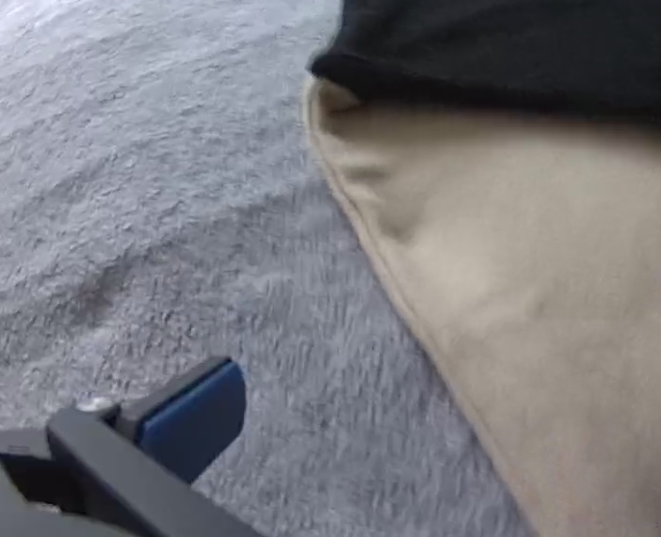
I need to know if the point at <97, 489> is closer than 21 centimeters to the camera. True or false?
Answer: True
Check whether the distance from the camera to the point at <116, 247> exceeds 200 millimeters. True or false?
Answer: True
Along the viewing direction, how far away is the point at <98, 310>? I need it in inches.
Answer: Around 9.1 inches.
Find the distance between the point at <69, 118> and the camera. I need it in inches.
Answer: Close to 12.3 inches.
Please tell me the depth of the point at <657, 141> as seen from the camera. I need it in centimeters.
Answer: Roughly 21.7 centimeters.
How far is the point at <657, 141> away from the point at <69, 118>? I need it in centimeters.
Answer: Somewhere around 25.7 centimeters.
